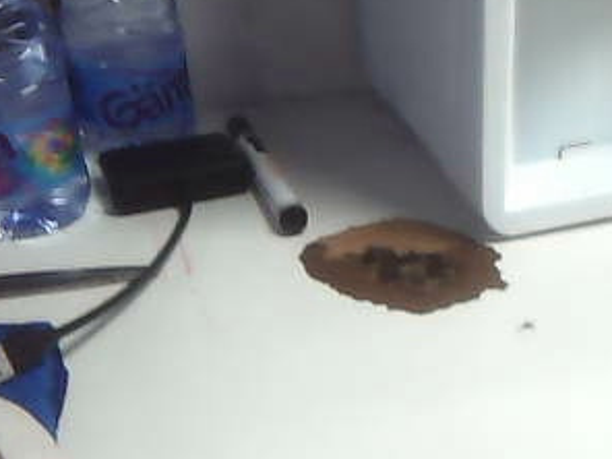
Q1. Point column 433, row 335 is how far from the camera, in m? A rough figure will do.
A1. About 0.40 meters.

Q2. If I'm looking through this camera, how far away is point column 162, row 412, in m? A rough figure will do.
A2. About 0.37 meters.

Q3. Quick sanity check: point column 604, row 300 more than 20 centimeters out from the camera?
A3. Yes.

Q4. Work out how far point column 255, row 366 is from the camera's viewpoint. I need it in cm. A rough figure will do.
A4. About 39 centimeters.

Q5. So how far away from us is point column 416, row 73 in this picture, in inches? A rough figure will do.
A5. About 21 inches.

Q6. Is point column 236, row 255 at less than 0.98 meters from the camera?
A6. Yes.

